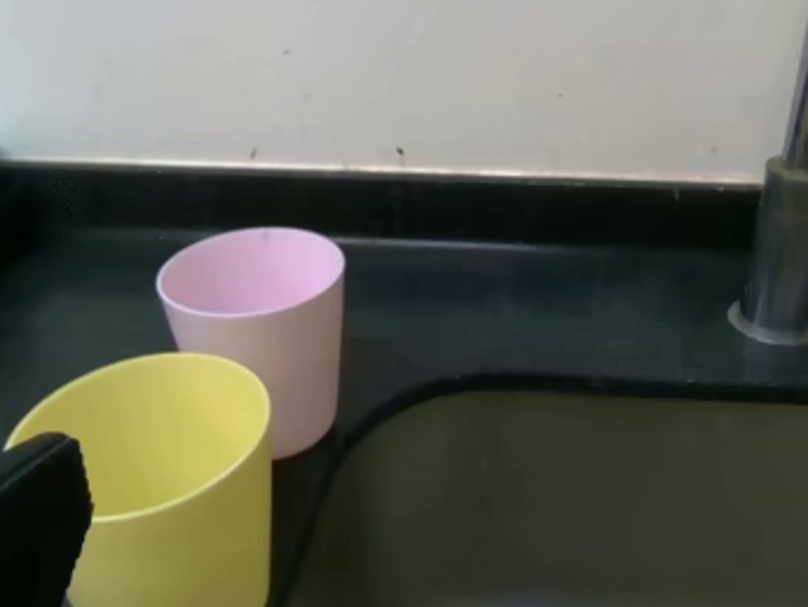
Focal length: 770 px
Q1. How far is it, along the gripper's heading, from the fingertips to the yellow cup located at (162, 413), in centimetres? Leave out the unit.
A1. 12.8

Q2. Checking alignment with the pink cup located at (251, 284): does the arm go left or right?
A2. left

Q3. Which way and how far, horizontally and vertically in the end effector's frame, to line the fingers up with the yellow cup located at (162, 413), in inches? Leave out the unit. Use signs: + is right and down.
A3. -4.1, 4.1

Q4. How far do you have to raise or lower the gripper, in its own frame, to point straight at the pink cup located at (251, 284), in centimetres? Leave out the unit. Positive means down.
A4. 11.0

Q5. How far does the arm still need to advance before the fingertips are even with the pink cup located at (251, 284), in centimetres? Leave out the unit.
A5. 21.7

